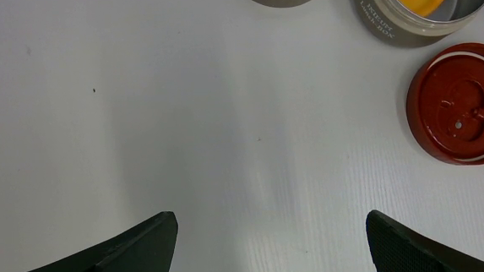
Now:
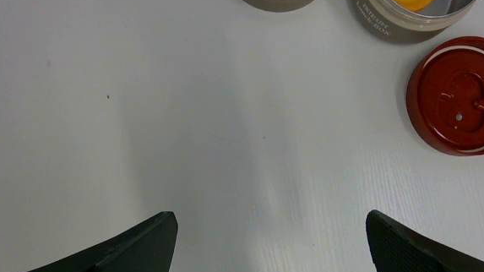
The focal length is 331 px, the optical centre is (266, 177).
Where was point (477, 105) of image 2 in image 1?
[477, 113]
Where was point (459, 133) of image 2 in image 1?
[457, 142]
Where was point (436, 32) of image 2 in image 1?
[440, 37]
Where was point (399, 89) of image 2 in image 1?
[399, 94]
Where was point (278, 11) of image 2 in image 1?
[278, 7]
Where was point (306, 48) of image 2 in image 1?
[306, 47]
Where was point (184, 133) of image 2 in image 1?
[176, 132]
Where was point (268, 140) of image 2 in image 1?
[263, 142]
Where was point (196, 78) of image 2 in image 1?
[190, 73]
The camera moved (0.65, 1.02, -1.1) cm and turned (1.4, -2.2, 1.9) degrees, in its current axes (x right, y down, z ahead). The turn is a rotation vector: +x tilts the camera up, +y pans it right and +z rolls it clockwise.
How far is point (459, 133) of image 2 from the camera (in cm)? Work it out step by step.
In image 1: (457, 142)
Lens distortion: small
Without the rotation = (457, 142) rotated by (-1.4, 2.2, -1.9) degrees = (473, 143)
Parallax in x = 473 − 459 = 14 px
Pixels from centre = 473 − 266 = 207 px
Depth = (focal length × move right − pixels from centre × move ahead) / parallax = (331 × 0.65 − 207 × (-1.1)) / 14 = (215.15 − (-227.7)) / 14 = 442.85 / 14 = 31.6 cm
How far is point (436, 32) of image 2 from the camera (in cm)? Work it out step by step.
In image 1: (440, 37)
Lens distortion: small
Without the rotation = (440, 37) rotated by (-1.4, 2.2, -1.9) degrees = (450, 38)
Parallax in x = 450 − 436 = 14 px
Pixels from centre = 450 − 266 = 184 px
Depth = (focal length × move right − pixels from centre × move ahead) / parallax = (331 × 0.65 − 184 × (-1.1)) / 14 = (215.15 − (-202.4)) / 14 = 417.55 / 14 = 29.8 cm
